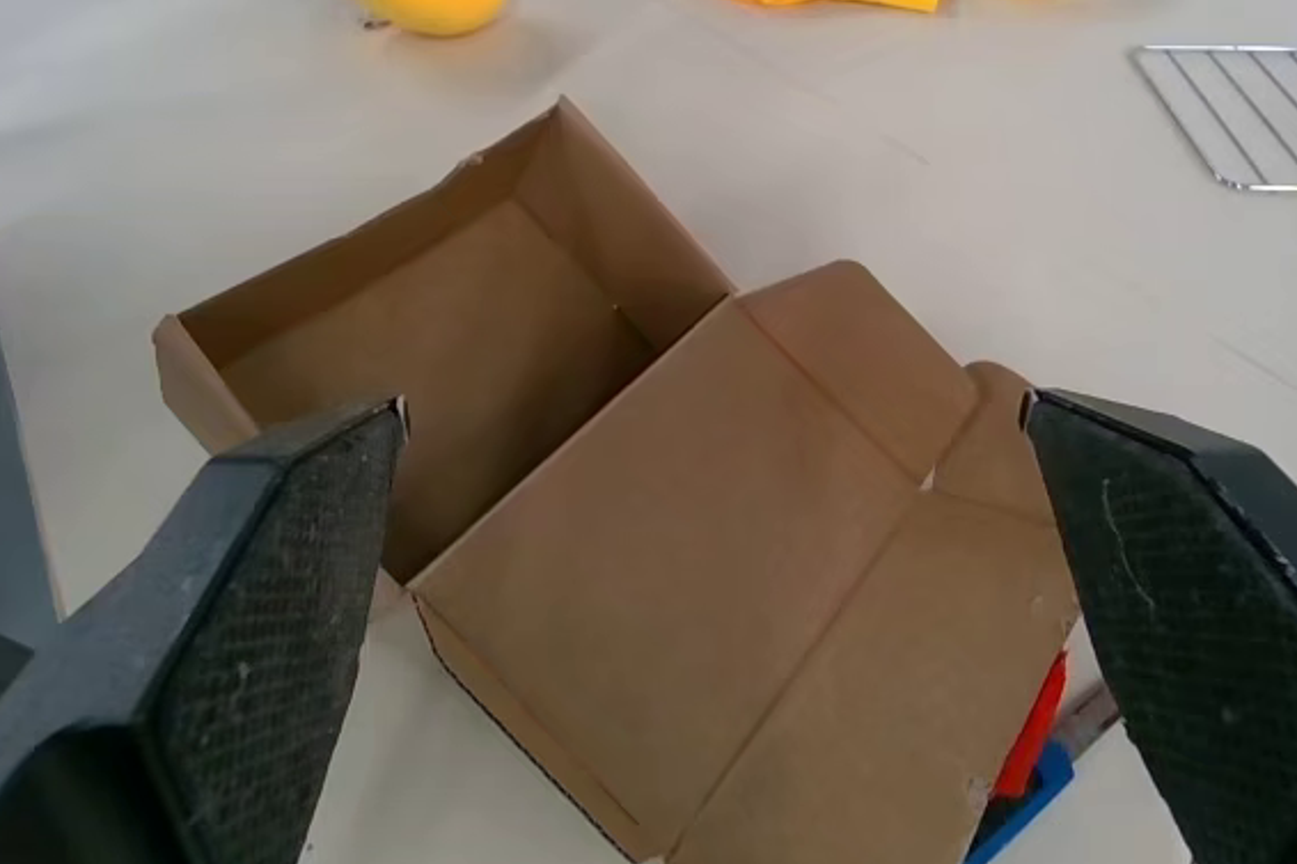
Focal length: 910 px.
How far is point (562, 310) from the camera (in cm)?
31.7
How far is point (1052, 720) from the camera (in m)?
0.226
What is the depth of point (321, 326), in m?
0.282
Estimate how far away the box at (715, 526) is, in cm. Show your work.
Real size ≈ 22.9 cm
Edges: (417, 197), (977, 815)
Size in pixels = √((977 − 417)² + (815 − 197)²) = 834 px
Distance from the camera = focal length × real size / size in pixels = 910 × 22.9 / 834 = 25.0 cm
